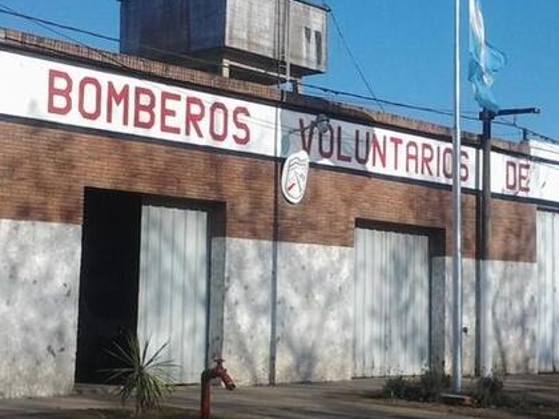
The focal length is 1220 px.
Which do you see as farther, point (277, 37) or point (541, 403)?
point (277, 37)

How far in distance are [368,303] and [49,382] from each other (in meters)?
8.42

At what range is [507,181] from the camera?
29.1m

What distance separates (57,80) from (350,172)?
24.4 ft

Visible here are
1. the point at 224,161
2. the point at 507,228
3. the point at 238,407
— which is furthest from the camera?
the point at 507,228

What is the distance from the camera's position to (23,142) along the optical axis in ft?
62.5

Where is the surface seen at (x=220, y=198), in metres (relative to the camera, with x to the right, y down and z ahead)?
(-1.08, -0.19, 22.26)

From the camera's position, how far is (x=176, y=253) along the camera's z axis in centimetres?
2204

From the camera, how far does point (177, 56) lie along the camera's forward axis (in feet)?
93.8

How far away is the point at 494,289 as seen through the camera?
28.3m

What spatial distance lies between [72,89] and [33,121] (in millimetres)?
951

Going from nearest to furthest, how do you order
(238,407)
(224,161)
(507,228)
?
(238,407), (224,161), (507,228)

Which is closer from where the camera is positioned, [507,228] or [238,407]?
[238,407]

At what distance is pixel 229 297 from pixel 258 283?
818 millimetres

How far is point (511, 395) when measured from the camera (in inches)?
834

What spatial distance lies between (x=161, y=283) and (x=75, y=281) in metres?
2.19

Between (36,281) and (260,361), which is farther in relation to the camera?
(260,361)

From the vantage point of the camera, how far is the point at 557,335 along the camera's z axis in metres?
30.6

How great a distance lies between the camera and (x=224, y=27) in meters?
28.5

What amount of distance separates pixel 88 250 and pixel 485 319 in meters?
10.2

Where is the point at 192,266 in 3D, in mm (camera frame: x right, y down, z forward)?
(-1586, 1043, 22344)

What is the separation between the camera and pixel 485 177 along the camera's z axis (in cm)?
2760

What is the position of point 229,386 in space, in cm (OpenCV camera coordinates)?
(-62, 221, 1530)
